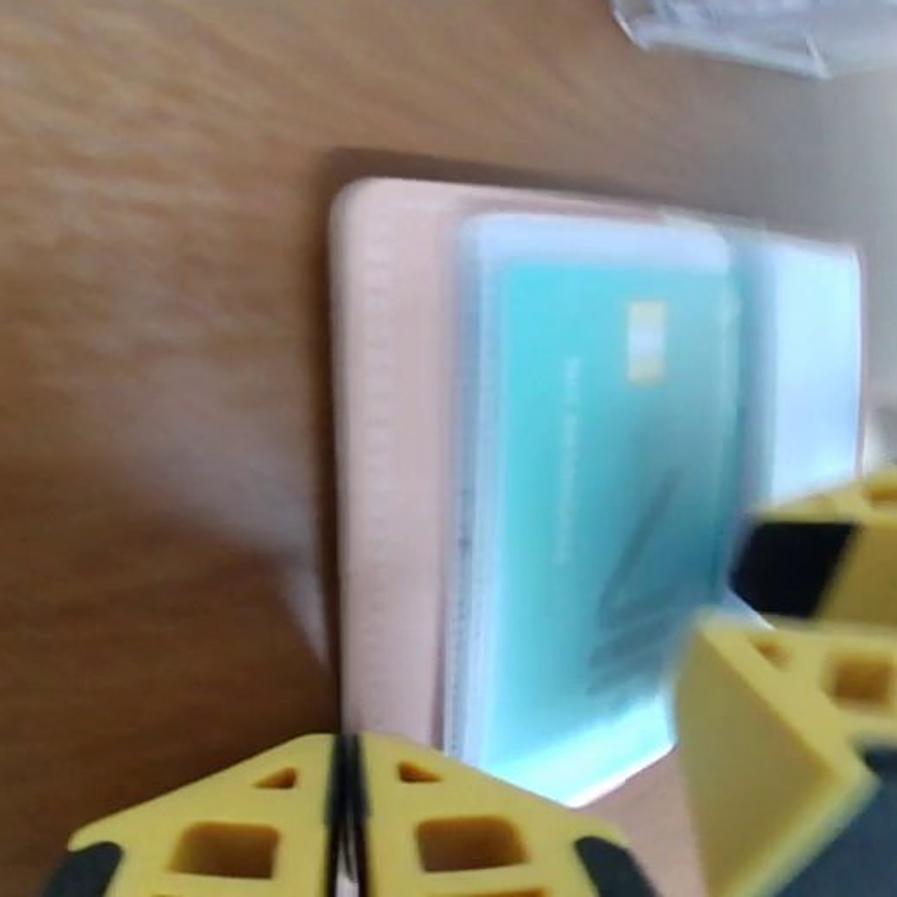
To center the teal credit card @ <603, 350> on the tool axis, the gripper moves 3.3 centimeters right and 4.3 centimeters up.
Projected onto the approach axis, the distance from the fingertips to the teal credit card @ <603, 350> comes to 3.3 centimeters.
